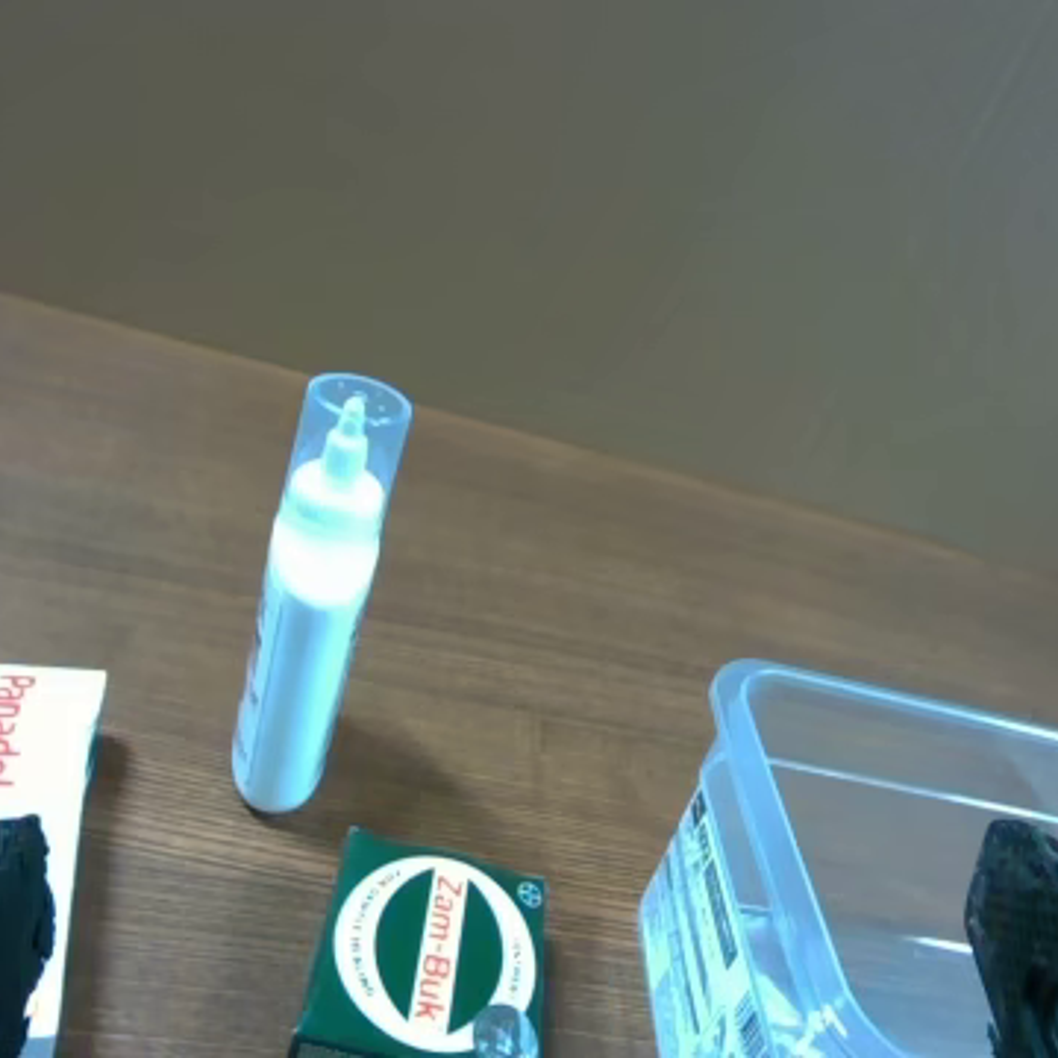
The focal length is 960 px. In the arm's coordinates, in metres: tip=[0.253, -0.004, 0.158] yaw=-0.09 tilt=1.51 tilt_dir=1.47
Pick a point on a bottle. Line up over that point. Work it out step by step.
Bottle: pixel (310, 601)
Going straight down, the gripper lands: below the image
Offset right in the image ≈ -0.033 m
Offset up in the image ≈ 0.153 m
Image right, in the arm's axes = (cos(yaw), sin(yaw)) = (cos(-0.09), sin(-0.09)) = (0.996, -0.090)
Image up, in the arm's axes = (-sin(yaw), cos(yaw)) = (0.090, 0.996)
Move = offset right × image right + offset up × image up = -0.033 × (0.996, -0.090) + 0.153 × (0.090, 0.996) = (-0.019, 0.155) m
Target = tip + move = (0.253, -0.004) + (-0.019, 0.155) = (0.234, 0.151) m
Distance to move = √((-0.019)² + 0.155²) = 0.156 m
Lined up to begin with (within 0.02 m)? 0.156 ≥ 0.02, so no
